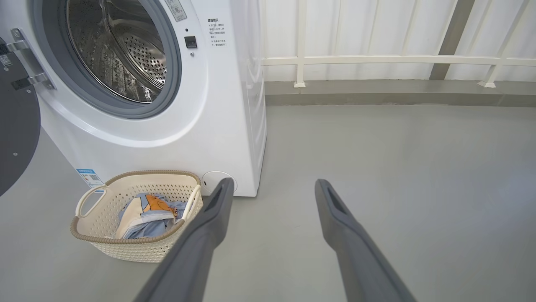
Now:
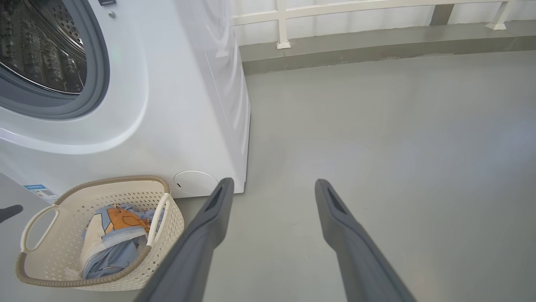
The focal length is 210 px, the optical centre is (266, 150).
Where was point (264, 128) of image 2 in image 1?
[277, 150]
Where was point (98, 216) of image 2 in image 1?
[137, 199]
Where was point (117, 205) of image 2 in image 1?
[152, 194]
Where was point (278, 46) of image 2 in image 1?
[295, 85]
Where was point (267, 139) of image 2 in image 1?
[278, 159]
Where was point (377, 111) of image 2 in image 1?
[375, 146]
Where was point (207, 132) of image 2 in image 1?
[237, 140]
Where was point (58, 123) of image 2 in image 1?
[127, 121]
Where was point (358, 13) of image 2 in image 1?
[365, 65]
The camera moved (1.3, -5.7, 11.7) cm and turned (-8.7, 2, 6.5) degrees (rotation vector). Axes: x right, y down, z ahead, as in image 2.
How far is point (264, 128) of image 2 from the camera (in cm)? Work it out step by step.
Same point in image 1: (277, 150)
Lens distortion: small
Corrected for the turn = (277, 150) rotated by (8.7, -2, -6.5) degrees = (268, 117)
Disparity in y = 117 - 128 = -11 px
Pixels from centre = 117 - 150 = -33 px
Depth = (focal length · move down - pixels from centre · move ahead) / disparity = (210 · (-5.7) - (-33) · 11.7) / (-11) = (-1197 - (-386.1)) / (-11) = -810.9 / (-11) = 73.7 cm
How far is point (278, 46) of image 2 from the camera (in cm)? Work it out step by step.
Same point in image 1: (295, 85)
Lens distortion: small
Corrected for the turn = (295, 85) rotated by (8.7, -2, -6.5) degrees = (279, 46)
Disparity in x = 279 - 278 = 1 px, too small to triangulate
Estimated depth ≈ 103.8 cm
